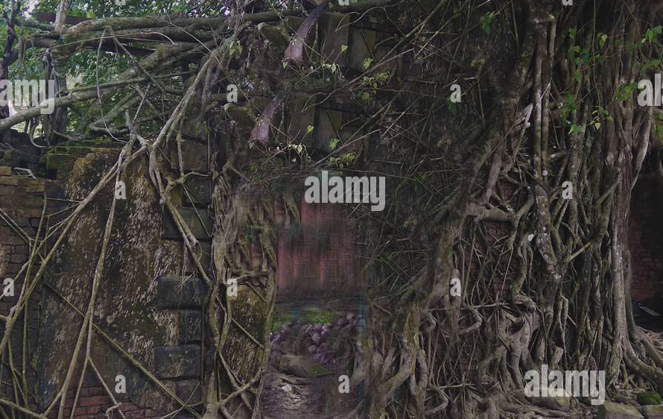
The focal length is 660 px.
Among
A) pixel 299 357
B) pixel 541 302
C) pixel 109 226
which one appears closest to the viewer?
pixel 109 226

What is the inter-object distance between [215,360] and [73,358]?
1.03 m

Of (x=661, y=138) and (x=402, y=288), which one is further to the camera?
(x=661, y=138)

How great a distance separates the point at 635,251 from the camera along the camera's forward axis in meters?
8.02

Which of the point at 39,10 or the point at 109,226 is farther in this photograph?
the point at 39,10

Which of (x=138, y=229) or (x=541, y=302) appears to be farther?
(x=541, y=302)

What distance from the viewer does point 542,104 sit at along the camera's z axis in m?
6.21

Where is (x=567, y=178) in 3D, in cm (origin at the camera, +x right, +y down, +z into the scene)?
(225, -29, 629)

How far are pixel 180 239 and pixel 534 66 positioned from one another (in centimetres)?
359

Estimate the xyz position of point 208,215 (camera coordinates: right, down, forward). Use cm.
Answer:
(-100, 5, 540)

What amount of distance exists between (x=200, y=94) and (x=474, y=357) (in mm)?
3240

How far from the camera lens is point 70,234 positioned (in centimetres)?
496

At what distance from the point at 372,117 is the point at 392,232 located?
1.05m

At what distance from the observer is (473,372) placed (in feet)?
18.6

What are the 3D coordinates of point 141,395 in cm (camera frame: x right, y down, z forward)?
(-144, 141, 502)

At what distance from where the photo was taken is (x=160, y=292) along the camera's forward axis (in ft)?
16.9

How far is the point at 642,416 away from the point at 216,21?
5.15m

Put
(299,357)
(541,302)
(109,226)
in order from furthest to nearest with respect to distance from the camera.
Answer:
(299,357)
(541,302)
(109,226)

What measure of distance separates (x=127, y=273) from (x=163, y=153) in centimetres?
98

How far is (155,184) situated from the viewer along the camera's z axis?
205 inches

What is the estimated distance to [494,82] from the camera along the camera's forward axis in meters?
6.13

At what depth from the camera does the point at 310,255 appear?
1149 centimetres

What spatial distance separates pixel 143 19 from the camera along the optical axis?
5745 mm
